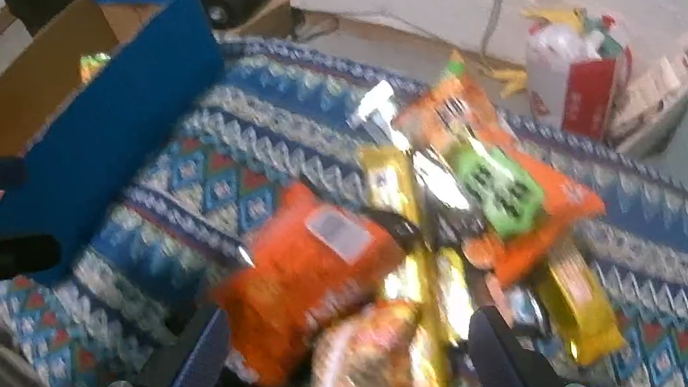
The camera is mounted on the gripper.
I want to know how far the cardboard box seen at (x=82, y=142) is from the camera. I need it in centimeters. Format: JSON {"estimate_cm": 28.3}
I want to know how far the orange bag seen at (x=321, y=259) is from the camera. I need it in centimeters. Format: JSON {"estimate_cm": 22.1}
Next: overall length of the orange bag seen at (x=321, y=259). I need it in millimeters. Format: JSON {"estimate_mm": 105}
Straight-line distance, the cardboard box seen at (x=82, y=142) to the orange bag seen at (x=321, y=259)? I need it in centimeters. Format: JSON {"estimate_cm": 23.5}
